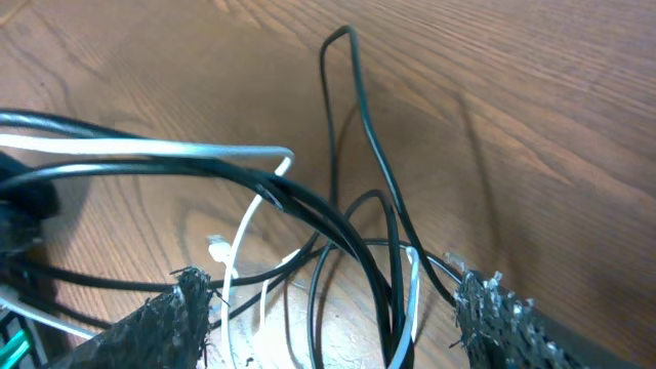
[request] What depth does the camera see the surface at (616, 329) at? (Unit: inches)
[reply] 7.9 in.
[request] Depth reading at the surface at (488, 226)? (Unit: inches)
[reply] 9.7 in.
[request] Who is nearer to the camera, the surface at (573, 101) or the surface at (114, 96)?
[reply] The surface at (573, 101).
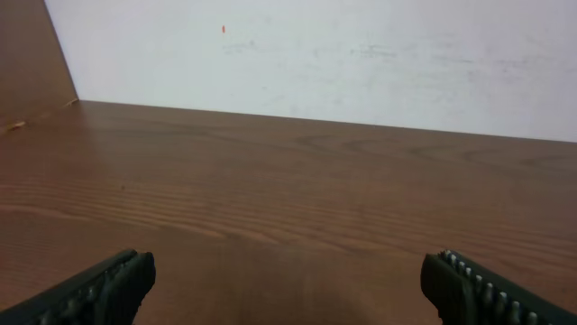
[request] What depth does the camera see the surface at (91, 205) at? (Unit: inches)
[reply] 14.2 in.
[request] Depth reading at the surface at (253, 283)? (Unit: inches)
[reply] 11.0 in.
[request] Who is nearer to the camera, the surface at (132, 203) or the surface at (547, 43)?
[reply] The surface at (132, 203).
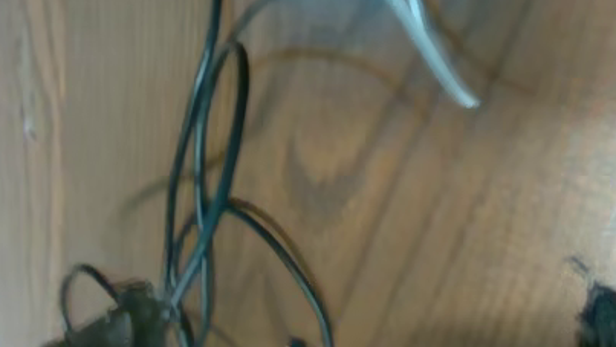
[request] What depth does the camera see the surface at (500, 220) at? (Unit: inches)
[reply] 7.4 in.
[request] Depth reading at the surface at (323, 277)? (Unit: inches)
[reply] 9.9 in.
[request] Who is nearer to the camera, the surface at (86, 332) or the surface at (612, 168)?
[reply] The surface at (86, 332).
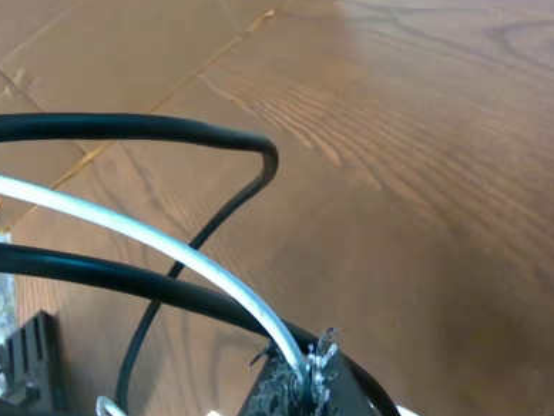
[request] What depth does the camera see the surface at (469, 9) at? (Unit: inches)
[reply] 23.7 in.
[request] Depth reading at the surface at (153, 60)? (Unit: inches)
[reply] 34.7 in.
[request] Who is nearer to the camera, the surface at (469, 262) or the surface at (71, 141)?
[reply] The surface at (469, 262).
